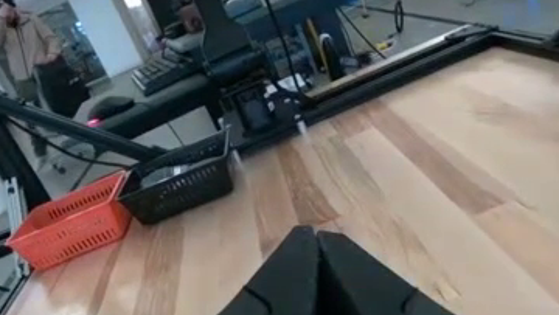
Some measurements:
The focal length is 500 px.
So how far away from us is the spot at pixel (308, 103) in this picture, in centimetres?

Roughly 78.8cm.

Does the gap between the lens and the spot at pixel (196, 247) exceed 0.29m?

Yes.

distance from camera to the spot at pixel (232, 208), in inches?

Roughly 23.6in.

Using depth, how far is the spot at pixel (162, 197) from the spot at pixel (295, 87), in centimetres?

Roughly 28.8cm.

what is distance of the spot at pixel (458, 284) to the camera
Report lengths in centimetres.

Roughly 34.4cm.

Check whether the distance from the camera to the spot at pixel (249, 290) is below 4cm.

No.

